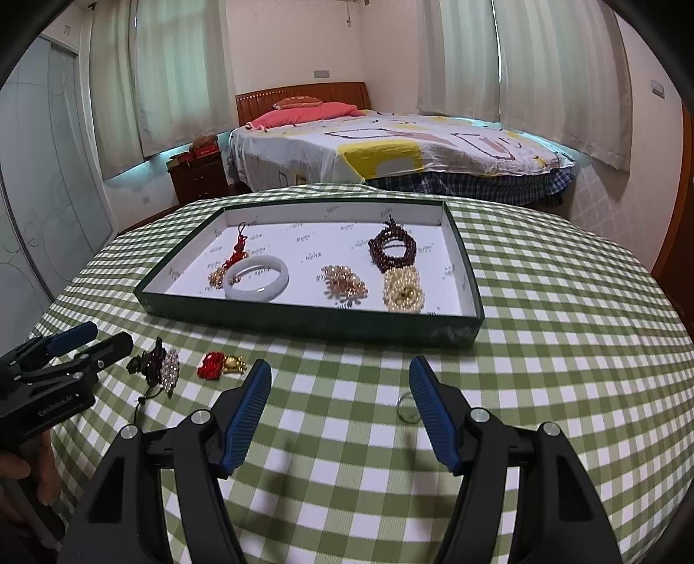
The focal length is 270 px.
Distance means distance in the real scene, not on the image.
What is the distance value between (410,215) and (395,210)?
0.066 ft

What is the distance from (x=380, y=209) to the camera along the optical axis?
335 mm

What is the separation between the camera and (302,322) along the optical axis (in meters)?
0.194

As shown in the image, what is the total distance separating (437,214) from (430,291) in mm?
142

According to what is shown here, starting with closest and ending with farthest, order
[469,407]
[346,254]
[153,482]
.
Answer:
[153,482] → [469,407] → [346,254]

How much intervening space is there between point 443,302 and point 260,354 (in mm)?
160

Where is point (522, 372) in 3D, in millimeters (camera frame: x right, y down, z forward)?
(138, 56, 158)

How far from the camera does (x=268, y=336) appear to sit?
212mm

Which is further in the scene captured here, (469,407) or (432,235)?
(432,235)

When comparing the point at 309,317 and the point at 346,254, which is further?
the point at 346,254

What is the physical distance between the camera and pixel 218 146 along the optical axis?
5.760ft

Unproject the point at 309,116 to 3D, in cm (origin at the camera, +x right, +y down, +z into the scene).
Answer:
(-22.7, -143.5, 173.9)

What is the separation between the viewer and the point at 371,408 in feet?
0.518

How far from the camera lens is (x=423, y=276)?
0.252 meters

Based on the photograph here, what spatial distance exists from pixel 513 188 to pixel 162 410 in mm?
1146

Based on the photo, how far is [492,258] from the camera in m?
0.270

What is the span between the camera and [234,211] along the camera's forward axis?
37.8cm
